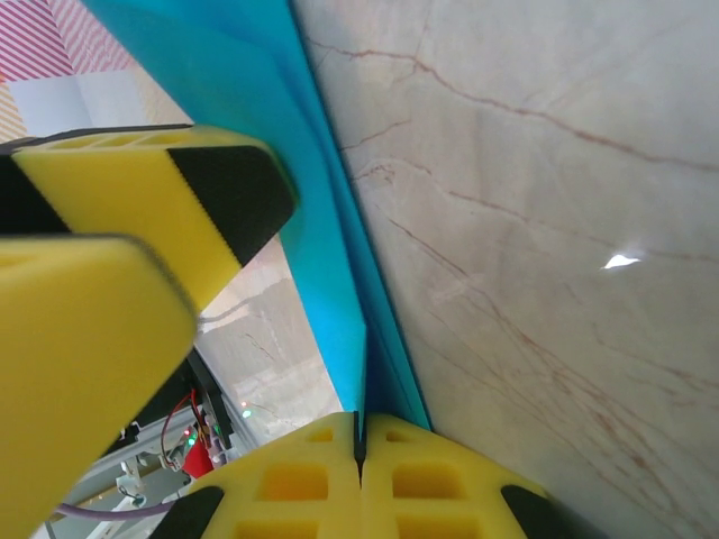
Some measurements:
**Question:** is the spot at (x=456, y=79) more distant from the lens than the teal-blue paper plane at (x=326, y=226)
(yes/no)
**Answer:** No

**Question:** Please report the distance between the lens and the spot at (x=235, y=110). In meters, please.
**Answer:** The depth is 0.090 meters.

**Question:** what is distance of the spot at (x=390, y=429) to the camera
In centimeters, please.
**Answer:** The depth is 8.1 centimeters.

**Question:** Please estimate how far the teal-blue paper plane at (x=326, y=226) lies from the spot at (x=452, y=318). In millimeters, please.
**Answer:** 31 millimeters

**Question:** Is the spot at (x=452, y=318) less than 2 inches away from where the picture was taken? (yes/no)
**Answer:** No

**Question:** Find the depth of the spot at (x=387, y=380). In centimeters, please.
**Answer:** Roughly 8.6 centimeters from the viewpoint.

